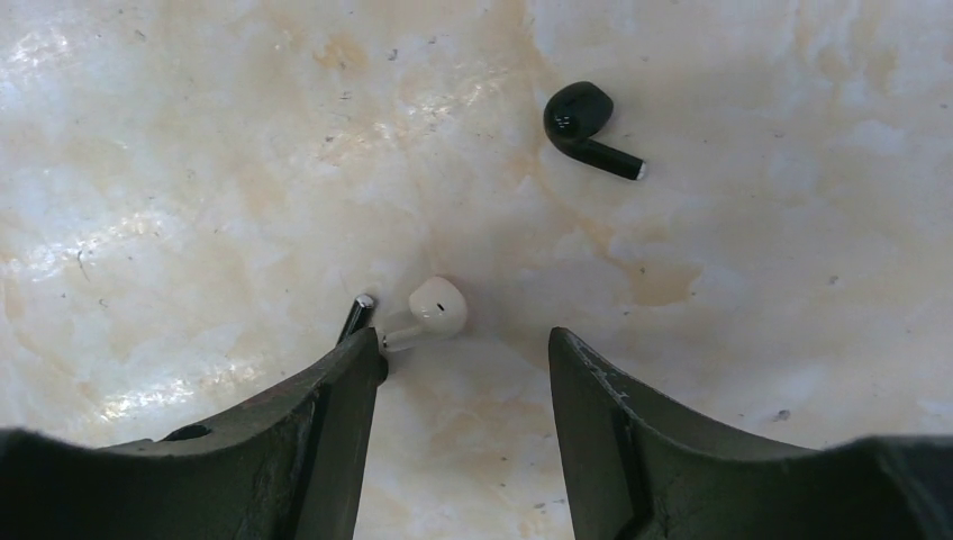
Distance, please: fingertips to the cream-white earbud.
Around 1.3cm.
